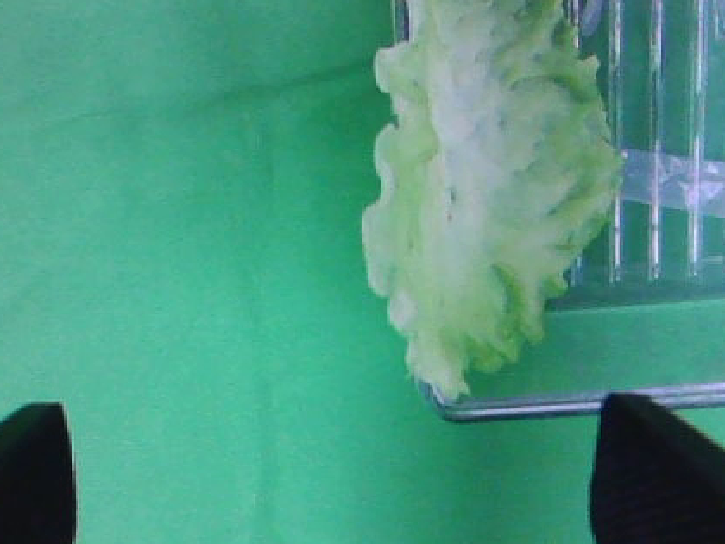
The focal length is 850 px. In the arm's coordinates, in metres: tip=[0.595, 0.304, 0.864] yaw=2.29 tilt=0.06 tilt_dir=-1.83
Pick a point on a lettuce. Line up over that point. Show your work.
Lettuce: at (491, 189)
Spot straight below the gripper: (339, 203)
Error right in the picture: about 0.040 m
Error up in the picture: about 0.010 m
Picture right, in the arm's axes = (cos(yaw), sin(yaw)) = (cos(2.29), sin(2.29)) = (-0.659, 0.752)
Picture up, in the arm's axes = (-sin(yaw), cos(yaw)) = (-0.752, -0.659)
Move = error right * picture right + error up * picture up = 0.040 * (-0.659, 0.752) + 0.010 * (-0.752, -0.659) = (-0.034, 0.023) m
New position = tip + move = (0.595, 0.304) + (-0.034, 0.023) = (0.561, 0.327) m
Length of the move = sqrt((-0.034)^2 + 0.023^2) = 0.041 m
Lined up already (within 0.02 m)? 0.041 >= 0.02, so no
